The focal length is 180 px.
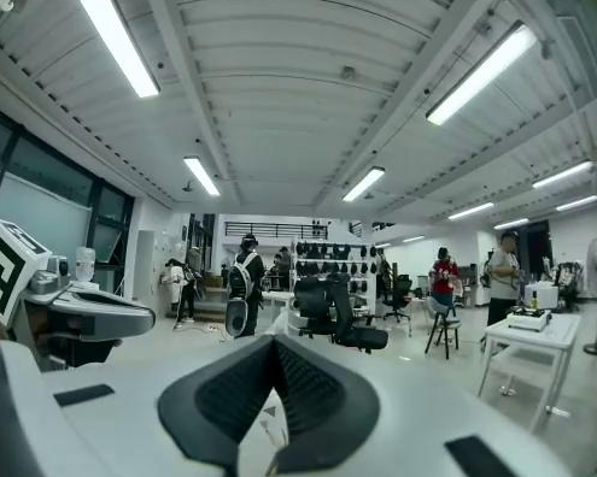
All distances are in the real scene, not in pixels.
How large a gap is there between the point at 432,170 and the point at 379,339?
2850 millimetres

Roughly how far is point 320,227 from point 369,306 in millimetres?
3095

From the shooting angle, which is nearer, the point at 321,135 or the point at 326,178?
the point at 321,135

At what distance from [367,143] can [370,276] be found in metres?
3.012

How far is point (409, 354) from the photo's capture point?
2.112m

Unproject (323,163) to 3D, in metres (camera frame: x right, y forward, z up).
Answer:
(0.419, 2.815, 1.208)

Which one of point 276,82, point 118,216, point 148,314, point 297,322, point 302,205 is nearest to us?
point 148,314

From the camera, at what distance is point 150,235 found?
2842 mm

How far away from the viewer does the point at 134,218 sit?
283.0 centimetres

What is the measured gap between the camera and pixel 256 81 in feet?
4.457

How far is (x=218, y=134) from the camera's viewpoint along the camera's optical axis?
202.6 cm

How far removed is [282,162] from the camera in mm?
2771

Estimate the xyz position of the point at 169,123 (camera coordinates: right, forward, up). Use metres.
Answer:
(-1.530, 1.682, 1.445)

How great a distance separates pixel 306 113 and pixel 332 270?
3089 mm

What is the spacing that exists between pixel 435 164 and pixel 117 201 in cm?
589.4

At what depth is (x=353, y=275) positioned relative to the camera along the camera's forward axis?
410.4 cm

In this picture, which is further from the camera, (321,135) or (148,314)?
(321,135)

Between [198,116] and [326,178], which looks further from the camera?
[326,178]

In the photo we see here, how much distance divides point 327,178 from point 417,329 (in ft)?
11.436

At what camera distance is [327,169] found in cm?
299.6

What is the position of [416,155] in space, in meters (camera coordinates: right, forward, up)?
(1.813, 2.432, 1.255)

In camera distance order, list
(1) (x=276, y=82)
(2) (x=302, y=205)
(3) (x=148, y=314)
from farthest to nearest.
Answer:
(2) (x=302, y=205) > (1) (x=276, y=82) > (3) (x=148, y=314)

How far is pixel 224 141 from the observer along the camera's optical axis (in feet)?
7.140
